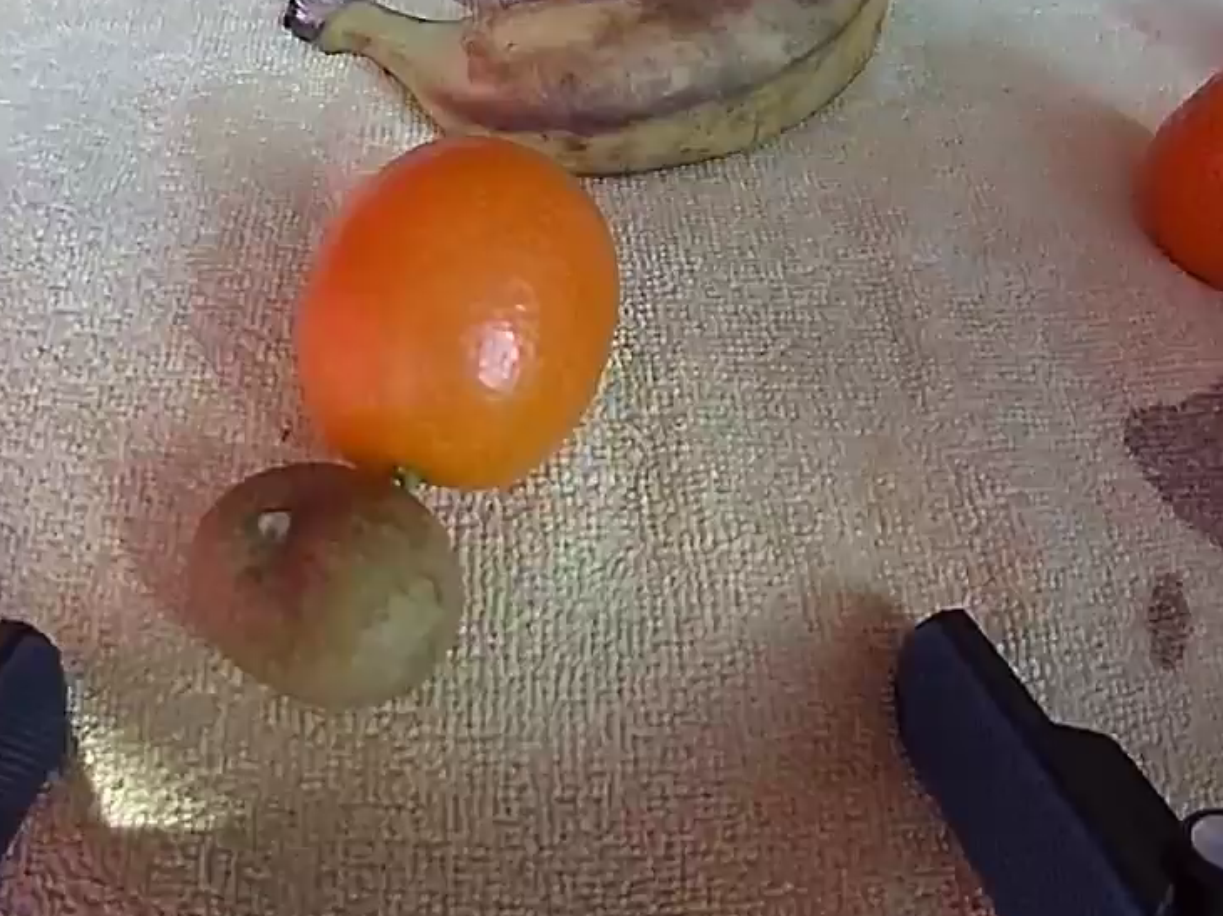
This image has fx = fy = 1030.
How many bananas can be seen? There is one banana.
What's the brownish-green round fruit near column 329, row 585's width in cm? 2.8
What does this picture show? A gripper's two dark fingers are over a pale textured cloth with a bruised banana, a shiny orange fruit, a brownish-green round fruit and part of another orange object at the right edge.
